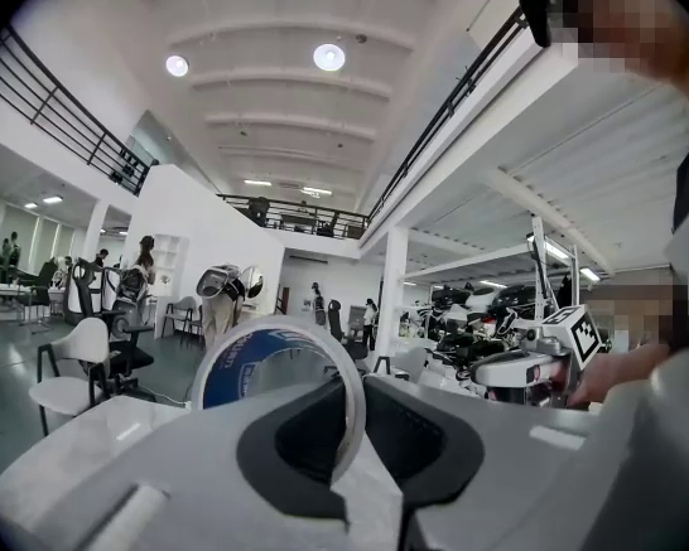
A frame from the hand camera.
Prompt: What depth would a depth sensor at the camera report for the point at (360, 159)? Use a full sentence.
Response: The depth at the point at (360, 159) is 21.0ft.

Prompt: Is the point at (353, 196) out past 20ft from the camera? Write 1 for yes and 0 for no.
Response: 1

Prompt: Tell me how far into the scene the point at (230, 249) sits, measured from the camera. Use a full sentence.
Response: Relative to the camera, the point at (230, 249) sits at a depth of 11.4ft.

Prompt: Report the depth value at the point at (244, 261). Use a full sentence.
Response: The distance from the camera to the point at (244, 261) is 11.5ft.

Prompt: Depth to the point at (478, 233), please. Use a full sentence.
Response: The point at (478, 233) has a depth from the camera of 10.0ft.

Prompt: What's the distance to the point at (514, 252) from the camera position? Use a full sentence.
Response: The z-distance from the camera to the point at (514, 252) is 2.9ft.

